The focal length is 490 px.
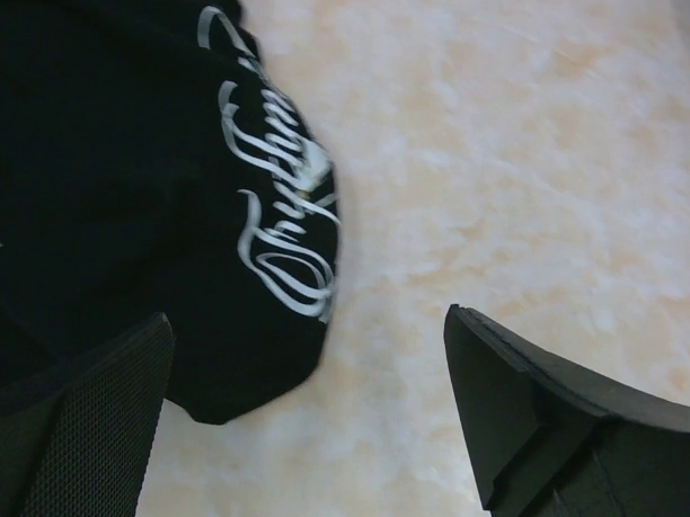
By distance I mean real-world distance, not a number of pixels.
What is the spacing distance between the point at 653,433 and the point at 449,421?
0.766 ft

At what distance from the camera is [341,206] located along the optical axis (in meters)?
0.318

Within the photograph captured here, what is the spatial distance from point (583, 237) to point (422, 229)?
0.367 feet

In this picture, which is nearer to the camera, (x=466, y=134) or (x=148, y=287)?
(x=148, y=287)

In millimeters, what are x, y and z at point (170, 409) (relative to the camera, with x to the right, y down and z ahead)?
(-96, 83, 262)

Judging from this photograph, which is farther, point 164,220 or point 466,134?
point 466,134

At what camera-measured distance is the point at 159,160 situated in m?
0.231

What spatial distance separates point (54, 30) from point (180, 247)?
0.143 metres

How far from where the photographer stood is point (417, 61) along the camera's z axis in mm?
367

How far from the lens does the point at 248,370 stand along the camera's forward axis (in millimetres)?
227

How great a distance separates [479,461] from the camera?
0.122 meters

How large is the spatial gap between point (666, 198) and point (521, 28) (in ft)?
0.555

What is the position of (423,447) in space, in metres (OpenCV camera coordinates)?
(0.044, 0.107, 0.277)

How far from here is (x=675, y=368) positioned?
316 millimetres

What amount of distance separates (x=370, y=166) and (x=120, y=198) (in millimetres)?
171

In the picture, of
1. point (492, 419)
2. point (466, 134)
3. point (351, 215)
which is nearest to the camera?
point (492, 419)

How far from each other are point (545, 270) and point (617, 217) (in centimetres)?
7.2

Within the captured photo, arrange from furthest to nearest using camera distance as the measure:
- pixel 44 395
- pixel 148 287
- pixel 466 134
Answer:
pixel 466 134
pixel 148 287
pixel 44 395

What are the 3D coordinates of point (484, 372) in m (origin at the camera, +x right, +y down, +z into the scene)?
(0.033, 0.027, 0.119)

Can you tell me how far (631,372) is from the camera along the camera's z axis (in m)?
0.311

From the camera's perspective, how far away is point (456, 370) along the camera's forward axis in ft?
0.469

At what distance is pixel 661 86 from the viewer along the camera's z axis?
393mm

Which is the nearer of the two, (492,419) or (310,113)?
(492,419)
